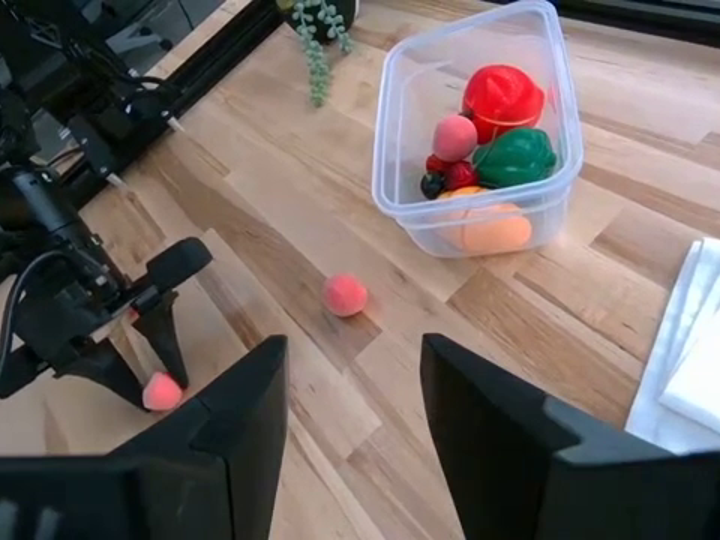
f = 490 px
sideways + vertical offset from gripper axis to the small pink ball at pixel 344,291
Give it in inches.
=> The alignment correction needed for the small pink ball at pixel 344,291 in the gripper's frame is 0.4 inches right and 3.4 inches down.
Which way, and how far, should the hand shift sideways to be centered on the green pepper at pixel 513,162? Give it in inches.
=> Roughly 4.8 inches right for the green pepper at pixel 513,162.
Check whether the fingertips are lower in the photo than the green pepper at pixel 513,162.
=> Yes.
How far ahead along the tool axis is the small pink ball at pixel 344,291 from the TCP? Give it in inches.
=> 9.4 inches.
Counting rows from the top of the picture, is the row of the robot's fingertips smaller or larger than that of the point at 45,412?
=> The row number is smaller for the robot's fingertips.
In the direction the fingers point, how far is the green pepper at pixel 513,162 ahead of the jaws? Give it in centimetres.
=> Looks like 23.8 centimetres.
